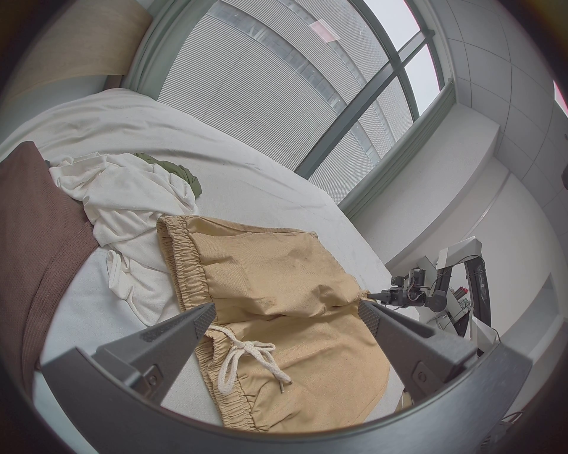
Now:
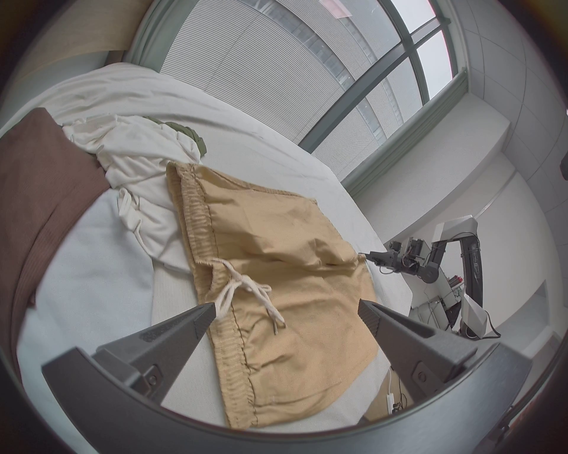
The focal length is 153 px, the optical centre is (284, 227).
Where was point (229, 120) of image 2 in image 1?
[225, 152]
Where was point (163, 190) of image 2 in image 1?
[155, 249]
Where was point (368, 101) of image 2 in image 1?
[360, 123]
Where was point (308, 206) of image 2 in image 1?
[308, 241]
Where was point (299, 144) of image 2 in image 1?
[296, 170]
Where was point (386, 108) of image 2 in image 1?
[379, 129]
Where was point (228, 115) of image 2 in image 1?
[224, 147]
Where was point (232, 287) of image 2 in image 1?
[235, 355]
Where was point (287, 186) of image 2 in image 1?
[287, 221]
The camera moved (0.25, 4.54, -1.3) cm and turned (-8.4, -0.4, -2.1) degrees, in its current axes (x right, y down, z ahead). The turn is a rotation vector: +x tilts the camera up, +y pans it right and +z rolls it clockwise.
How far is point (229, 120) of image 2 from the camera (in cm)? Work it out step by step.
Same point in image 1: (225, 152)
Lens distortion: too large to triangulate
Estimated depth ≈ 53.7 cm
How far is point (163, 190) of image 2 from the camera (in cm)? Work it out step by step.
Same point in image 1: (155, 249)
Lens distortion: too large to triangulate
Estimated depth ≈ 15.6 cm
